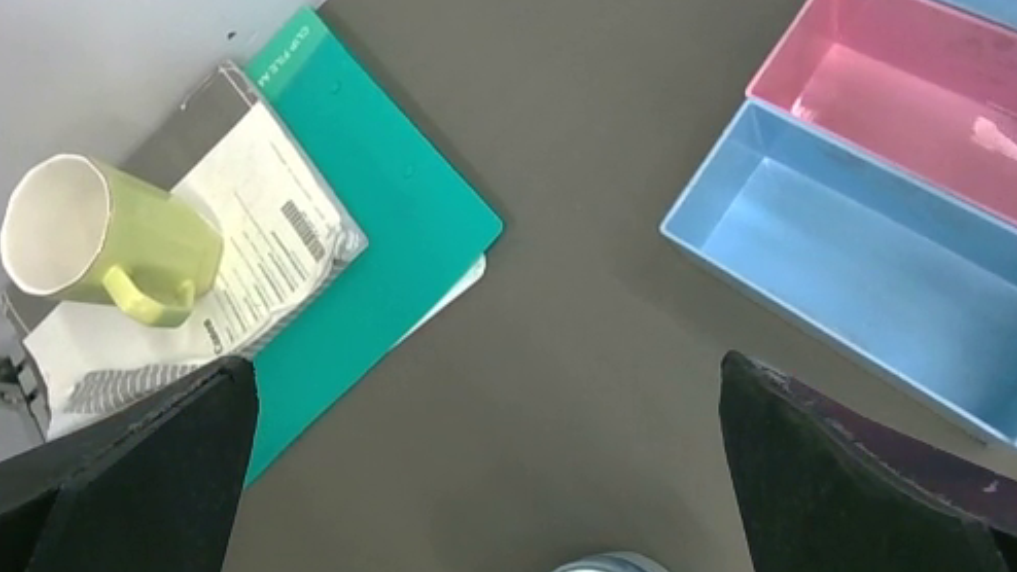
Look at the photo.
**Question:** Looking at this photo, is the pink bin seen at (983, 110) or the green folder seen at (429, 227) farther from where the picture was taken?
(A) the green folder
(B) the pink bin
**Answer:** A

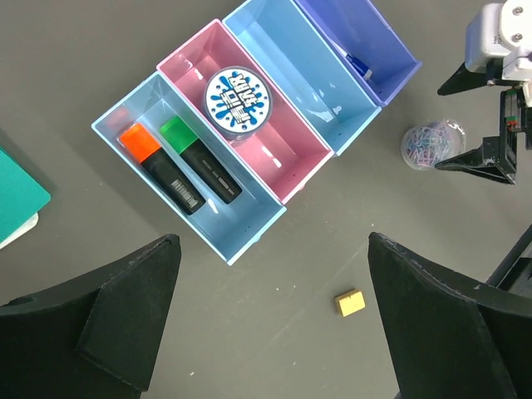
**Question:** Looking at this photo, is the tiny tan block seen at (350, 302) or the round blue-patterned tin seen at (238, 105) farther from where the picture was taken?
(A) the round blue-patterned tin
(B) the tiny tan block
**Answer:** B

